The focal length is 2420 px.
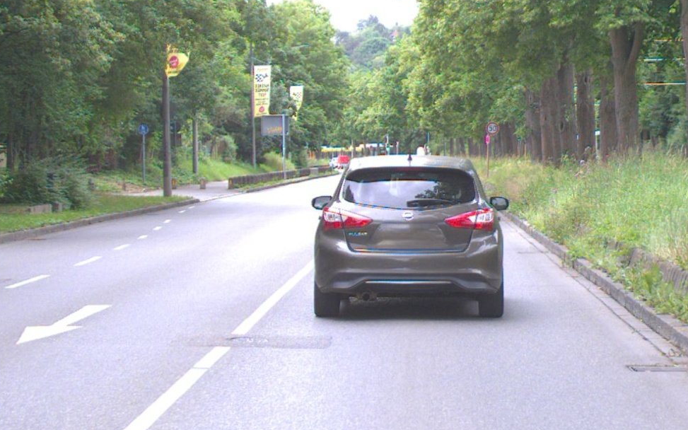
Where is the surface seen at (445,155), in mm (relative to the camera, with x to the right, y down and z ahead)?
(944, -547, 22668)

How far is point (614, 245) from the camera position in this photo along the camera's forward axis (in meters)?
32.4

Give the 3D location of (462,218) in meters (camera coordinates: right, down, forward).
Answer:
(1.05, 0.04, 21.48)

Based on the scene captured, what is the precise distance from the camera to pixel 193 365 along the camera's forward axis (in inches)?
680

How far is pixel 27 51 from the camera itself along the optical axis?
199 ft

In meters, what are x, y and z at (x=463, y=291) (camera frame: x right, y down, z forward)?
(1.05, 0.67, 21.37)

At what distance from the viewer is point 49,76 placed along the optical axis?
6939 cm

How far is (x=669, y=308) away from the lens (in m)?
21.9

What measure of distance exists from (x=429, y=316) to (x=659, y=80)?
35133mm

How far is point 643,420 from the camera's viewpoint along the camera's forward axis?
13.9 m

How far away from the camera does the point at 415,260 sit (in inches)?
840

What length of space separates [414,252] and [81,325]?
298 cm

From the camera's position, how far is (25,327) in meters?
21.2

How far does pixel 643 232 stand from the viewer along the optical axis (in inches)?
1225

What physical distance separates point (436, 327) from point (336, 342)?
6.15 feet
